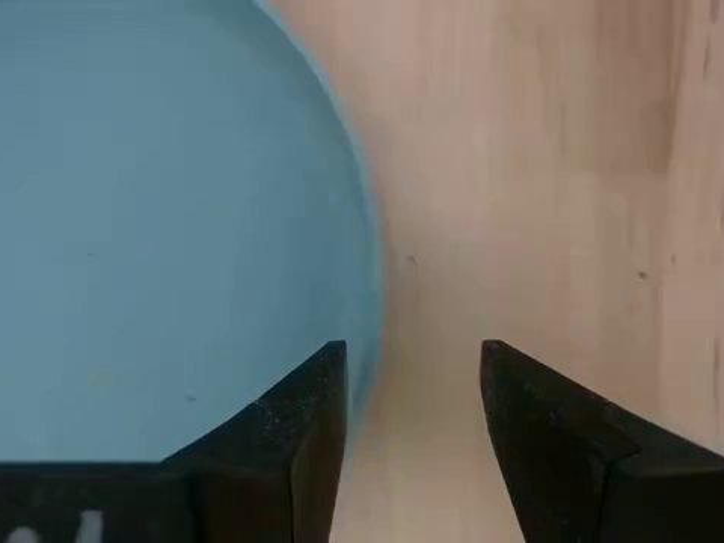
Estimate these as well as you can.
the surface at (214,214) distance to camera = 138 millimetres.
closer to viewer the surface at (290,424) vs the surface at (715,204) = The surface at (290,424).
the surface at (42,171) observed depth = 145 millimetres.
measured depth of the surface at (504,222) = 128 millimetres.
the surface at (715,204) → the surface at (290,424) length = 121 millimetres.
depth of the surface at (560,254) = 126 millimetres.
depth of the surface at (617,184) = 125 millimetres.
